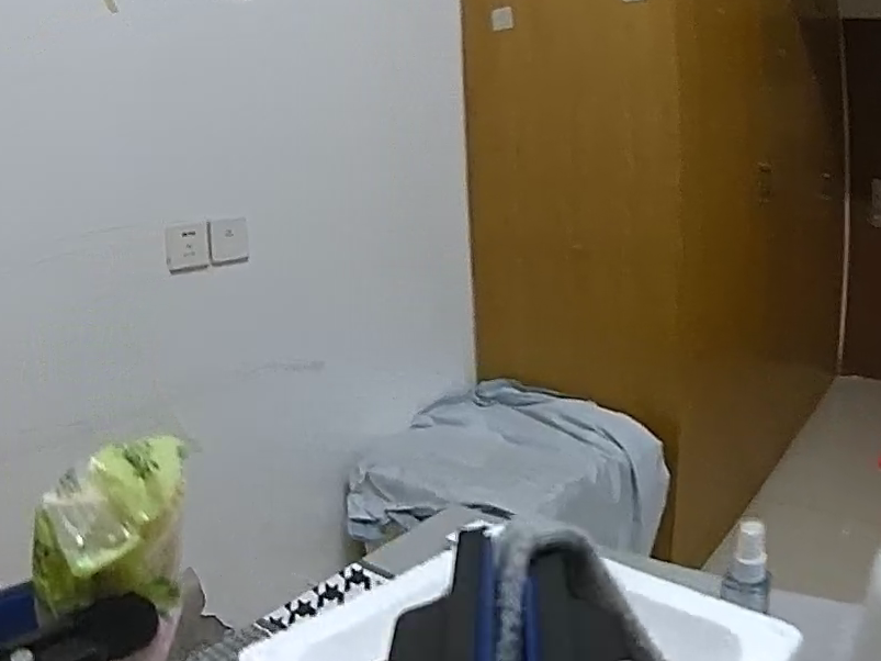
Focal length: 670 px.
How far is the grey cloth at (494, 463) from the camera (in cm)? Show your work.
Real size ~ 70.1 cm
Edges: (360, 458), (667, 471)
Size in the image = sqrt((667 - 360)**2 + (471 - 458)**2) = 307 px
Distance from the camera = focal length * real size / size in the image = 670 * 70.1 / 307 = 153.0 cm
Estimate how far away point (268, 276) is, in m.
1.27
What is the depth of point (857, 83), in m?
3.12
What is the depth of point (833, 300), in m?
3.24
